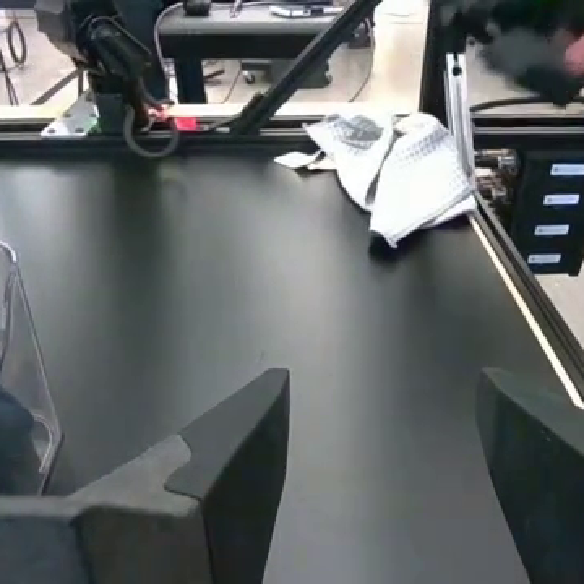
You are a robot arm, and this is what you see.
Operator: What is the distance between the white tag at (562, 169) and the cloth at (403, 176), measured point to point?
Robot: about 27.0 cm
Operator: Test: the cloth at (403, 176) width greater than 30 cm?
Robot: no
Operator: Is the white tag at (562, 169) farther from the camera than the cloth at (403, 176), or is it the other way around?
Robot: the white tag
